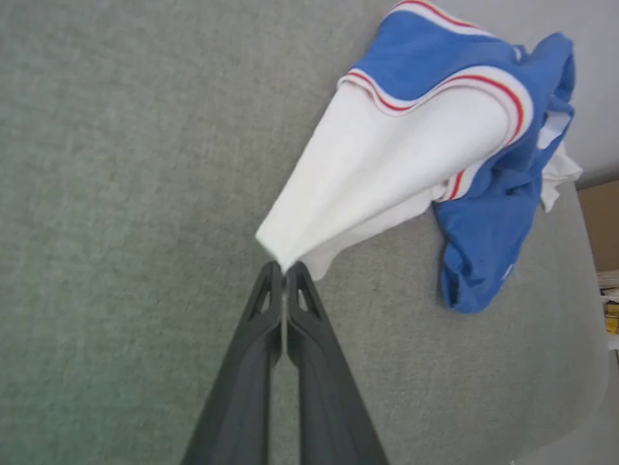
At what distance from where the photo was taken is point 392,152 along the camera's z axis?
15.4 centimetres

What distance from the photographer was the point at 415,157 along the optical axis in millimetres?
152

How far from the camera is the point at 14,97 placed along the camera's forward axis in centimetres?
9.5

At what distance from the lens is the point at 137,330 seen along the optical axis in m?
0.11

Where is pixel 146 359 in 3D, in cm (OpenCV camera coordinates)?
(-5.9, 4.6, 11.3)

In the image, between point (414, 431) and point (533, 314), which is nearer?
point (414, 431)

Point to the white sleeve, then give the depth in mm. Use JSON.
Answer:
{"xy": [374, 168], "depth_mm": 150}

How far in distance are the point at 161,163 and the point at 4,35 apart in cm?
6.5

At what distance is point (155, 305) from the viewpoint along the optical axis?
114 mm

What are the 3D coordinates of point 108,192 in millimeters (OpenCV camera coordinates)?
(-71, -14, 108)

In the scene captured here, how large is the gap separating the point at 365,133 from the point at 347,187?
3.6cm

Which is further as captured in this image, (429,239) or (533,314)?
(533,314)

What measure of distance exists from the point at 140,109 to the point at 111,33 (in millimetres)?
32

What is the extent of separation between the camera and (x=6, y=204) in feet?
0.30

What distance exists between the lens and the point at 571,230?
0.38 meters

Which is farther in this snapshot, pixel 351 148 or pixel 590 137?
pixel 590 137

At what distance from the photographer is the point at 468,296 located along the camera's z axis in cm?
21.1

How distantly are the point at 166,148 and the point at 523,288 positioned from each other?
30.3cm
